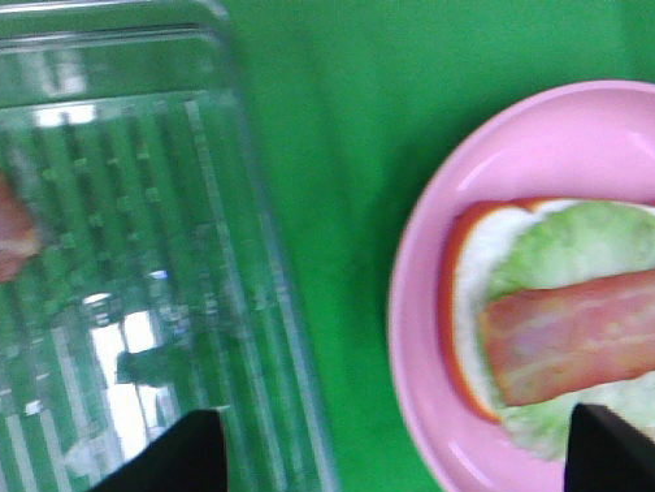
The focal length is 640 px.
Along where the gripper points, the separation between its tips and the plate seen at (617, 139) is 18.6 cm.
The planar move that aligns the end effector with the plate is 10.2 cm to the right and 3.1 cm up.
